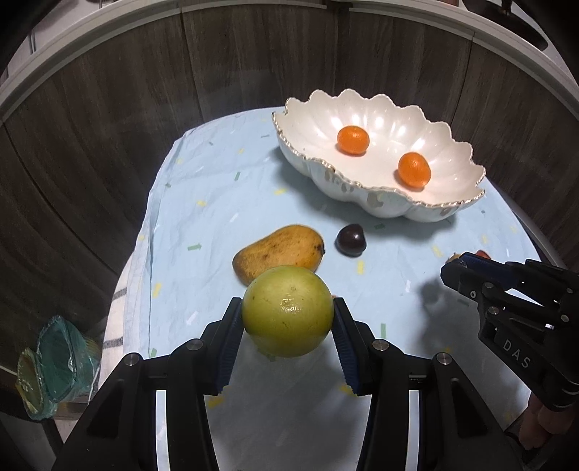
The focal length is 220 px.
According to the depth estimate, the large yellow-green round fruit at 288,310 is nine centimetres from the camera.
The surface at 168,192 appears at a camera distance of twenty-five centimetres.
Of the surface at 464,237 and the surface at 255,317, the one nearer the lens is the surface at 255,317.
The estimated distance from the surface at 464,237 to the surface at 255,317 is twenty-six centimetres.
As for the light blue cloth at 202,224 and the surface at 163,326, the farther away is the light blue cloth at 202,224.
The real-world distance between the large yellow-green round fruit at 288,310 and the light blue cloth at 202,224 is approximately seventeen centimetres.
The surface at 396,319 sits sixteen centimetres from the camera.
